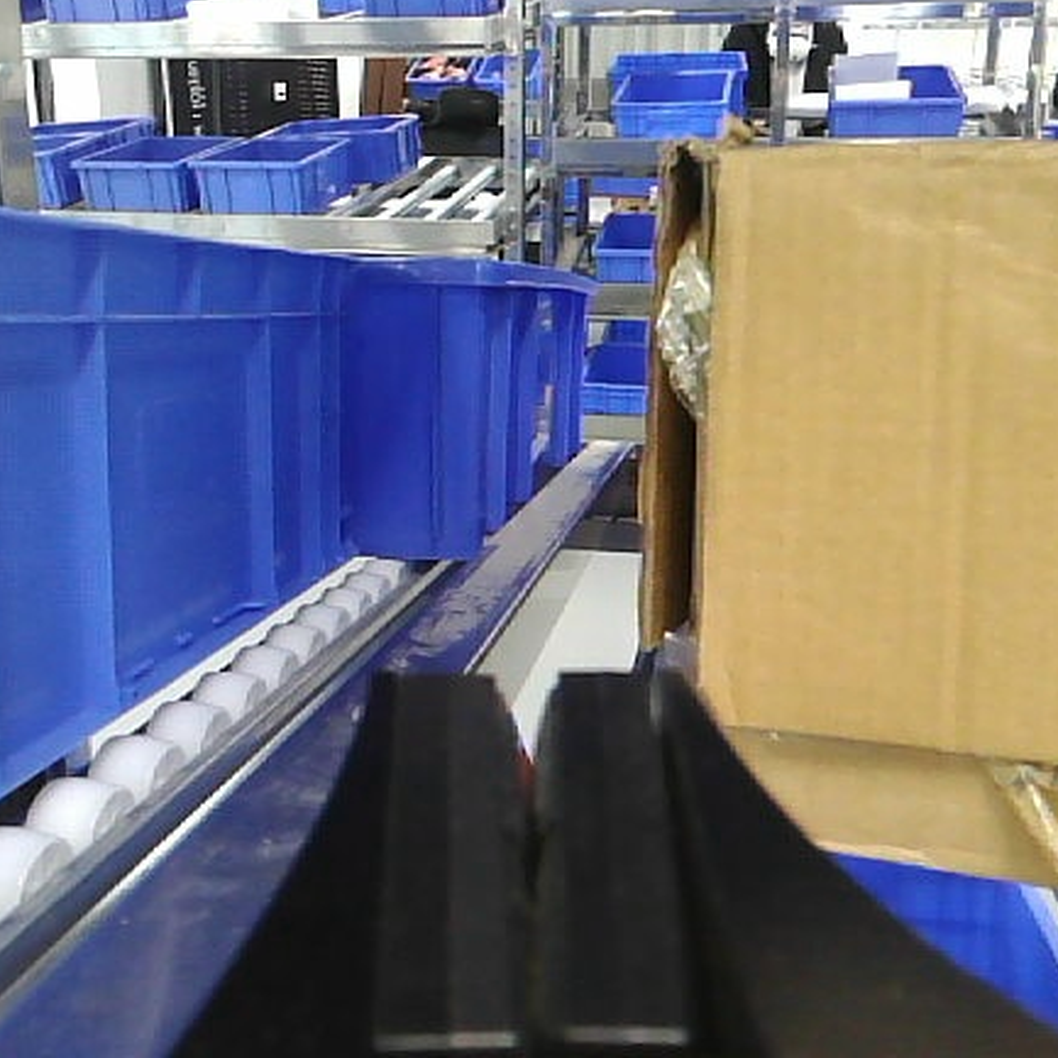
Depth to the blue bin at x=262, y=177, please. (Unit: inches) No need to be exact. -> 101 in
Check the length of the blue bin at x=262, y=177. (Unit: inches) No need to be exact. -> 13 in
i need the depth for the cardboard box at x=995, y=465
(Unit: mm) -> 304 mm
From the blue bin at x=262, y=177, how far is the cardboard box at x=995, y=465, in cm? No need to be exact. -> 241 cm
